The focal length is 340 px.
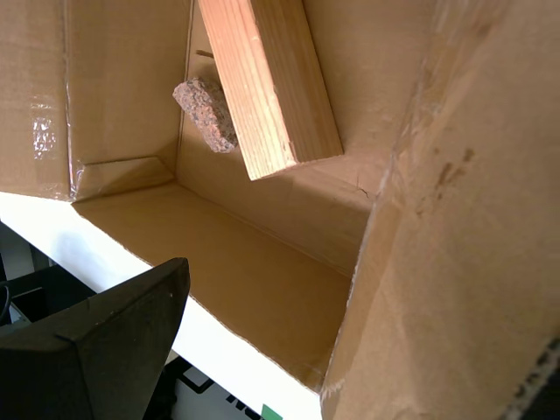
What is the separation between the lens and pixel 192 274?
22.2 centimetres

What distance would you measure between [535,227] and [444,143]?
3.5cm

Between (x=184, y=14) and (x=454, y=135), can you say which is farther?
(x=184, y=14)

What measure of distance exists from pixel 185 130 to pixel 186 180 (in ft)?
0.157

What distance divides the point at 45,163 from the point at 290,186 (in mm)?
178

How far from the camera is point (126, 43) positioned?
24.9 centimetres

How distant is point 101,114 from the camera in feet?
0.836

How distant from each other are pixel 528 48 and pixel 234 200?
26.1cm

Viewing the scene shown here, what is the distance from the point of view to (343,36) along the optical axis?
213 mm

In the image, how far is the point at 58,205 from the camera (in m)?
0.528

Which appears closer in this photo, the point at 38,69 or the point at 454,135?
the point at 454,135

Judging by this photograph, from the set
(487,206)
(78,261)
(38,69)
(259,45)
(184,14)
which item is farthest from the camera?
(78,261)

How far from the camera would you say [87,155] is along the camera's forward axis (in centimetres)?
25.8

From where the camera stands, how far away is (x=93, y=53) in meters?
0.233

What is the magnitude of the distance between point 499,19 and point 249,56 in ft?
0.463

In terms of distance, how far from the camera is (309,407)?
0.322 metres

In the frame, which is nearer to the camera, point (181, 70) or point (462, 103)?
point (462, 103)

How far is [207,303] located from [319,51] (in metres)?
0.176

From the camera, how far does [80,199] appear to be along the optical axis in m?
0.267

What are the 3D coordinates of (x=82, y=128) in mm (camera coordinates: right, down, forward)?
(-150, -62, 247)

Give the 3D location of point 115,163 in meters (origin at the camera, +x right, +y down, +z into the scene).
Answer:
(-0.142, -0.041, 0.280)

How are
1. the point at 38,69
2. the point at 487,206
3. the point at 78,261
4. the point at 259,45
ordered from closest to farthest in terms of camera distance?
1. the point at 487,206
2. the point at 259,45
3. the point at 38,69
4. the point at 78,261

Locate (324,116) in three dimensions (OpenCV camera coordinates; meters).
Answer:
(0.023, -0.061, 0.217)
